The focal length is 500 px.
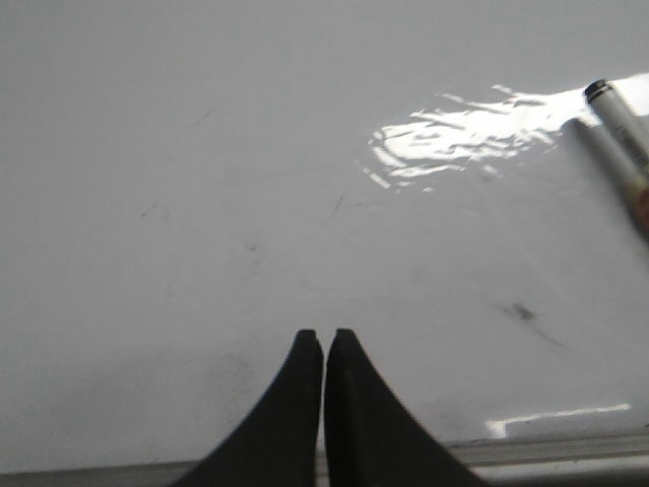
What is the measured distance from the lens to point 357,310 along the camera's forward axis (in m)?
0.25

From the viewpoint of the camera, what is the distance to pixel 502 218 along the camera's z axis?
260 millimetres

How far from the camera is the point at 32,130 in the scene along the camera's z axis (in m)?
0.32

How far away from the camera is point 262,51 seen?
0.32 metres

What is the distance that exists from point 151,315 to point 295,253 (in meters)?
0.08

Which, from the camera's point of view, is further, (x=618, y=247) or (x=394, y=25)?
(x=394, y=25)

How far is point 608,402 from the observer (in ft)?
0.74

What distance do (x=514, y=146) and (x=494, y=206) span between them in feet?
0.12

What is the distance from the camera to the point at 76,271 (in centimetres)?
27.8

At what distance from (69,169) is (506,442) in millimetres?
280

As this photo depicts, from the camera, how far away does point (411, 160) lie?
277 mm

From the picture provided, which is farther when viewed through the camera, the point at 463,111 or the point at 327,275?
the point at 463,111

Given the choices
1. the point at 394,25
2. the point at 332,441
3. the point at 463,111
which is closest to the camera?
the point at 332,441

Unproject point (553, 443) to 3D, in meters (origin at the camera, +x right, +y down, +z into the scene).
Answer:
(0.101, 0.099, 0.222)

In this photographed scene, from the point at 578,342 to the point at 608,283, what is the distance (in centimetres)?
3.3

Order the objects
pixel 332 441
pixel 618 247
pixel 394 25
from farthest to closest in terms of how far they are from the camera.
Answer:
pixel 394 25 → pixel 618 247 → pixel 332 441

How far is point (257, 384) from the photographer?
9.73 inches

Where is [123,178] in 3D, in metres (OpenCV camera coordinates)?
(-0.119, -0.025, 0.295)

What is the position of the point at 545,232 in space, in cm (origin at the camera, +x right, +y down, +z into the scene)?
(11.2, 0.6, 25.5)

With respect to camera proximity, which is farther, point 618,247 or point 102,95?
point 102,95

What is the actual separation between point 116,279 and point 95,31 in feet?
0.58

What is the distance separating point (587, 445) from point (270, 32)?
28.4 cm

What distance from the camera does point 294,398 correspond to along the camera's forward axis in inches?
3.29
